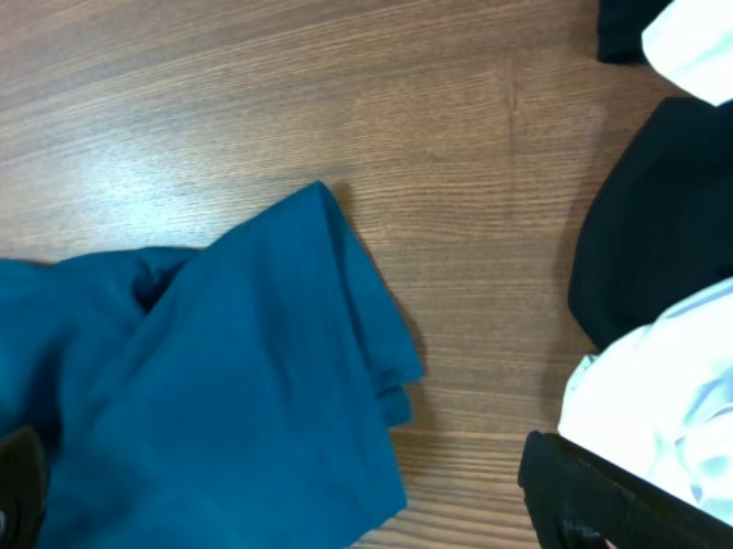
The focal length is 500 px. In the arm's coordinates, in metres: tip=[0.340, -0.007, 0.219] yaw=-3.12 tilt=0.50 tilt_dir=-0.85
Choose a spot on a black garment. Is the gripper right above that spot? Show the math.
Black garment: at (687, 215)
Going straight down, the gripper lands at: (418, 311)
Gap right in the picture ≈ 0.126 m
Gap up in the picture ≈ 0.055 m
Picture right, in the arm's axes = (cos(yaw), sin(yaw)) = (cos(-3.12), sin(-3.12)) = (-1.000, -0.022)
Picture up, in the arm's axes = (-sin(yaw), cos(yaw)) = (0.022, -1.000)
Move = gap right * picture right + gap up * picture up = 0.126 * (-1.000, -0.022) + 0.055 * (0.022, -1.000) = (-0.125, -0.058) m
New position = tip + move = (0.340, -0.007) + (-0.125, -0.058) = (0.215, -0.065) m
Length of the move = sqrt((-0.125)^2 + (-0.058)^2) = 0.138 m
Lined up (within 0.02 m)? 0.138 >= 0.02, so no
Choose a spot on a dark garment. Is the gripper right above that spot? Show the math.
Dark garment: at (620, 51)
Going straight down, the gripper lands at: (418, 311)
Gap right in the picture ≈ 0.100 m
Gap up in the picture ≈ 0.140 m
Picture right, in the arm's axes = (cos(yaw), sin(yaw)) = (cos(-3.12), sin(-3.12)) = (-1.000, -0.022)
Picture up, in the arm's axes = (-sin(yaw), cos(yaw)) = (0.022, -1.000)
Move = gap right * picture right + gap up * picture up = 0.100 * (-1.000, -0.022) + 0.140 * (0.022, -1.000) = (-0.097, -0.142) m
New position = tip + move = (0.340, -0.007) + (-0.097, -0.142) = (0.243, -0.149) m
Length of the move = sqrt((-0.097)^2 + (-0.142)^2) = 0.172 m
Lined up (within 0.02 m)? 0.172 >= 0.02, so no
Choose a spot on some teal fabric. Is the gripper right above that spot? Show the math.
Teal fabric: at (205, 368)
Going straight down, the gripper lands at: (418, 311)
Gap right in the picture ≈ -0.134 m
Gap up in the picture ≈ -0.041 m
Picture right, in the arm's axes = (cos(yaw), sin(yaw)) = (cos(-3.12), sin(-3.12)) = (-1.000, -0.022)
Picture up, in the arm's axes = (-sin(yaw), cos(yaw)) = (0.022, -1.000)
Move = gap right * picture right + gap up * picture up = -0.134 * (-1.000, -0.022) + (-0.041) * (0.022, -1.000) = (0.133, 0.044) m
New position = tip + move = (0.340, -0.007) + (0.133, 0.044) = (0.473, 0.037) m
Length of the move = sqrt(0.133^2 + 0.044^2) = 0.140 m
Lined up (within 0.02 m)? 0.140 >= 0.02, so no
